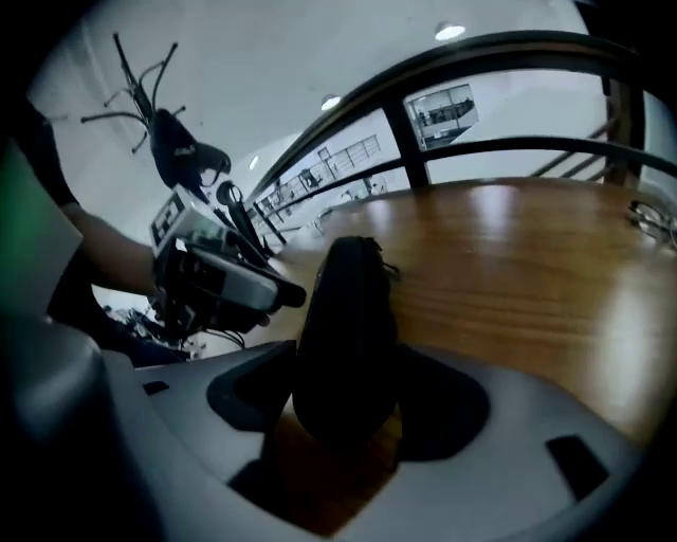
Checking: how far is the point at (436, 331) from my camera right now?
131 mm
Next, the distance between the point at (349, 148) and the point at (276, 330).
7485 mm
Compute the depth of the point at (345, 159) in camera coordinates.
5816 mm
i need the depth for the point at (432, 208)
272 mm
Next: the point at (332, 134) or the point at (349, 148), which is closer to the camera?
the point at (332, 134)
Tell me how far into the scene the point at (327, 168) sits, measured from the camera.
5565 mm
